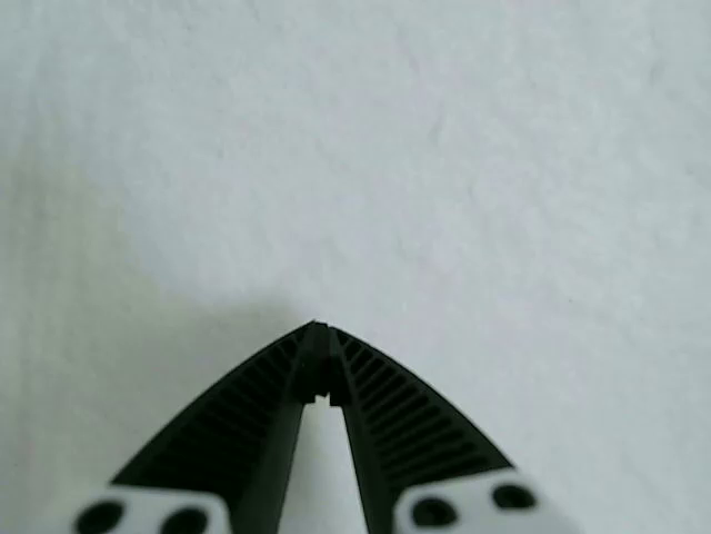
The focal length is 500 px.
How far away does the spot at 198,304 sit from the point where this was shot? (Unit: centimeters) About 14.8 centimeters.
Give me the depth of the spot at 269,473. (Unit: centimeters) About 8.7 centimeters.
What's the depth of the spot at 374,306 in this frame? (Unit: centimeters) About 14.4 centimeters.
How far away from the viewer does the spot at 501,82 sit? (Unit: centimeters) About 15.2 centimeters.
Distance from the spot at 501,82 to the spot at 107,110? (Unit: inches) About 4.8 inches.
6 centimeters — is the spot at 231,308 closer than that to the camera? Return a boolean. False
